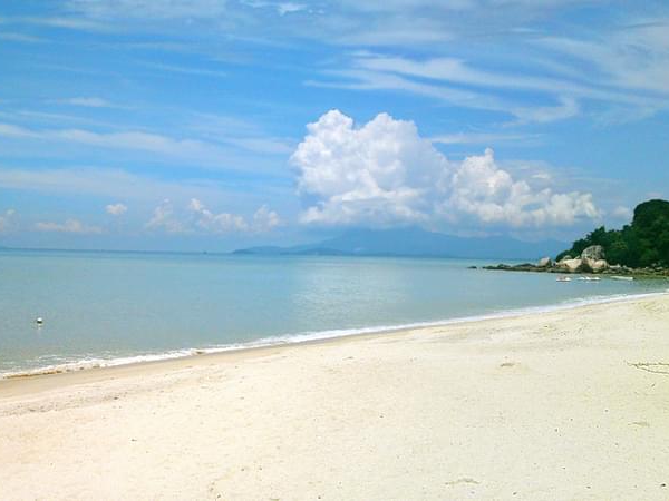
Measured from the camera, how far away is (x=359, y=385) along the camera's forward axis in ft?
37.0

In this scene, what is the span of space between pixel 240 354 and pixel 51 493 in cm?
1258

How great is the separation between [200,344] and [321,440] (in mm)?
14942

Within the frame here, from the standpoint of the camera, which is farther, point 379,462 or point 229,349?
point 229,349

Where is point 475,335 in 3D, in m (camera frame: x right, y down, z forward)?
(4.50, 2.73, 19.52)

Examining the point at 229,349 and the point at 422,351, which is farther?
the point at 229,349

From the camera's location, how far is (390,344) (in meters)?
18.0

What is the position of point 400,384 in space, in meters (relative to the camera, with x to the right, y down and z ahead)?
(1.22, 2.48, 11.28)

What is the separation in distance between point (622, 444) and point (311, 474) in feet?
12.3

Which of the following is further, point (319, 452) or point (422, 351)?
point (422, 351)

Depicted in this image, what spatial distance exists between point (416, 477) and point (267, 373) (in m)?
6.90

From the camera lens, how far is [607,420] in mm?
8315

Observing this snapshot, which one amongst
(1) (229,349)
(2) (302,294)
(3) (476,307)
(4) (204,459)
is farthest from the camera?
(2) (302,294)

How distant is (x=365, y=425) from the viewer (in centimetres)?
860

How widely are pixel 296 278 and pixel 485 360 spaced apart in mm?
66051

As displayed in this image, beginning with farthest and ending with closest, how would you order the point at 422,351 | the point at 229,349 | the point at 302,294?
the point at 302,294 → the point at 229,349 → the point at 422,351

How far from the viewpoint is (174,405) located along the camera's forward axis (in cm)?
1029

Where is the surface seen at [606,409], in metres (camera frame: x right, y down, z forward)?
(3.94, 2.31, 8.86)

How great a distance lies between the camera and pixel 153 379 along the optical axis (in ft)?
45.8

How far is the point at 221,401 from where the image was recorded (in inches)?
412

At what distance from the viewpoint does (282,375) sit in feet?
41.4

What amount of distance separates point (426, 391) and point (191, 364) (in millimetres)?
8542

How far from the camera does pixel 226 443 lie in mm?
8037
